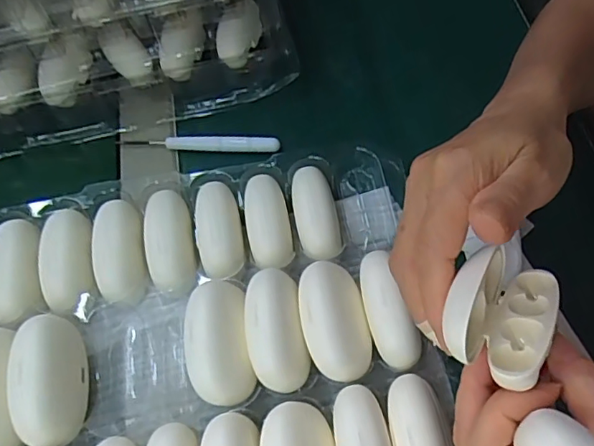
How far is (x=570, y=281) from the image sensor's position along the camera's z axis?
408 millimetres

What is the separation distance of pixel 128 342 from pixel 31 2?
0.221m

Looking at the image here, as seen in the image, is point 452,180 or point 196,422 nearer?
point 452,180

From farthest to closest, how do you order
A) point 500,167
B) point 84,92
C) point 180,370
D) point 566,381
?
point 84,92
point 180,370
point 500,167
point 566,381

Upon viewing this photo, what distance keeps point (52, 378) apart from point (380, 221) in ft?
0.685

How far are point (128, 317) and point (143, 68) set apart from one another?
17.7cm

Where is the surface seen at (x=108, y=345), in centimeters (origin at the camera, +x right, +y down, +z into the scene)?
(-11.2, 7.4, 33.9)

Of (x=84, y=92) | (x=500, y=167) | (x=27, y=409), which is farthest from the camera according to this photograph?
(x=84, y=92)

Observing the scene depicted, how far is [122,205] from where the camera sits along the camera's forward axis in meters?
0.359

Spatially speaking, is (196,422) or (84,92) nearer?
(196,422)

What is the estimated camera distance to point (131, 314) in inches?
13.50

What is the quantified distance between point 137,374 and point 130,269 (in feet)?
0.201

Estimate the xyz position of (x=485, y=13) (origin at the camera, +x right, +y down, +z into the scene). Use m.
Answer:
(0.233, -0.259, 0.647)

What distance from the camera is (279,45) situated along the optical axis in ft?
1.332

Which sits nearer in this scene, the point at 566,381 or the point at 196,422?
the point at 566,381

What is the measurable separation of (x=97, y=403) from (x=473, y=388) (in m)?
0.218

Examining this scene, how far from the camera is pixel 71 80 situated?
392 millimetres

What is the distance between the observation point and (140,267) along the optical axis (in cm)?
33.8

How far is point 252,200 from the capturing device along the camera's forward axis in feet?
1.147

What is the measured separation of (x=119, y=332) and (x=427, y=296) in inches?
8.01

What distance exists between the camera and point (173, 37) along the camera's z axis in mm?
408

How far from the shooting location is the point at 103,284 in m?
0.328

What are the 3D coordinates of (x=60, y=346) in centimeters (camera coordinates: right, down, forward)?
(-12.7, 6.8, 30.9)
